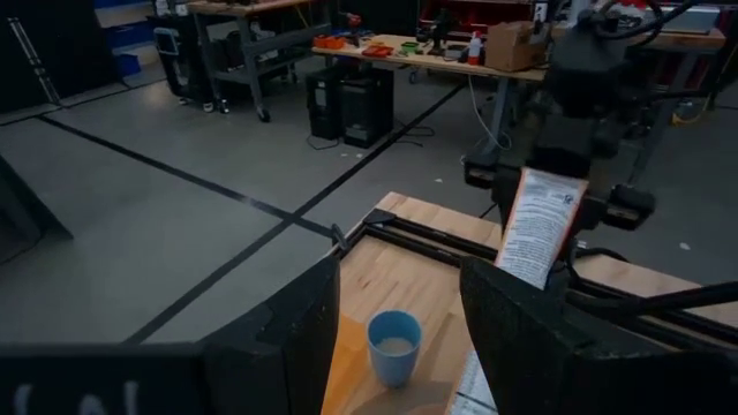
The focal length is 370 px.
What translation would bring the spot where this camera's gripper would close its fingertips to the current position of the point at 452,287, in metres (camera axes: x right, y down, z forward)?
(0.149, 0.131, 0.622)

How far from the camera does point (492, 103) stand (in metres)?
3.803

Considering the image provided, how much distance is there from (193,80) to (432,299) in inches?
155.93

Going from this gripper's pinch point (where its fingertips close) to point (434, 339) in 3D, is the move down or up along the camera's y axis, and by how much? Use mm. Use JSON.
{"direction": "down", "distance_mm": 200}

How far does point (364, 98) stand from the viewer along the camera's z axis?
2.958 m

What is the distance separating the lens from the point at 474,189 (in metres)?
2.603

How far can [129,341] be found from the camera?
63.48 inches

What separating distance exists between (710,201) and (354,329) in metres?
2.928

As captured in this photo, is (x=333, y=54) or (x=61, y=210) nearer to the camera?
(x=61, y=210)

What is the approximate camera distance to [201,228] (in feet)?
7.472

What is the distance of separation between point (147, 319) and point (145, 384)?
2018mm

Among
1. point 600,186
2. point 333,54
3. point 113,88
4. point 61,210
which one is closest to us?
point 600,186

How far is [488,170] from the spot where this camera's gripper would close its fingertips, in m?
0.329

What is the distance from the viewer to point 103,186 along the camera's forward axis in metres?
2.696

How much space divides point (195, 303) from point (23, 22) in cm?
407.8

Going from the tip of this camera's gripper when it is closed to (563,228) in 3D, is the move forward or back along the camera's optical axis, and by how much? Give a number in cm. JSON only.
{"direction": "forward", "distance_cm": 22.4}

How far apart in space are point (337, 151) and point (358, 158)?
0.713 feet

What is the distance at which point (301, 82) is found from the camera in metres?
4.570

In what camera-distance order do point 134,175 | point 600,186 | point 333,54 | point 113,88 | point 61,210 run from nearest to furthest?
point 600,186 < point 61,210 < point 134,175 < point 333,54 < point 113,88

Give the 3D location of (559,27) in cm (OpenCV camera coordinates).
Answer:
(113.0, -110.3, 221.8)

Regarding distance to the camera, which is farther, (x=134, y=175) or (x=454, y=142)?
(x=454, y=142)

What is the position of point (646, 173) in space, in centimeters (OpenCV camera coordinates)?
(203.8, -27.8, 274.1)

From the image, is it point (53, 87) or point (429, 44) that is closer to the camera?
point (429, 44)

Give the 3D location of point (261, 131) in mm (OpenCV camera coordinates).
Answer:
(-1026, -735, 3469)

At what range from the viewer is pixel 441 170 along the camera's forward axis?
2.848 m

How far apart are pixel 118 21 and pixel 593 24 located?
5.934 m

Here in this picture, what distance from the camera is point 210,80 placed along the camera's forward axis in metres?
3.741
